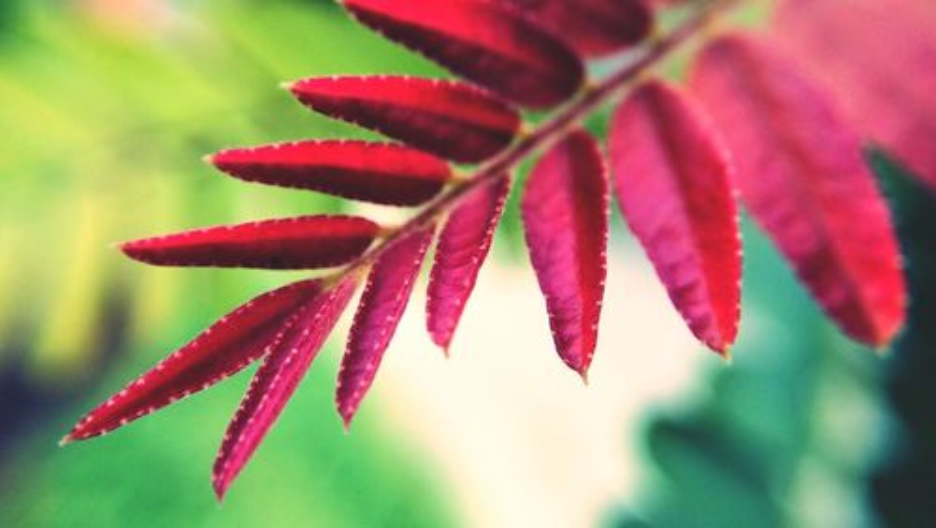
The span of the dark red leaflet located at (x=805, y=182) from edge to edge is 1.1 cm.
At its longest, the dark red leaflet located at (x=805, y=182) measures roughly 3.0 cm.
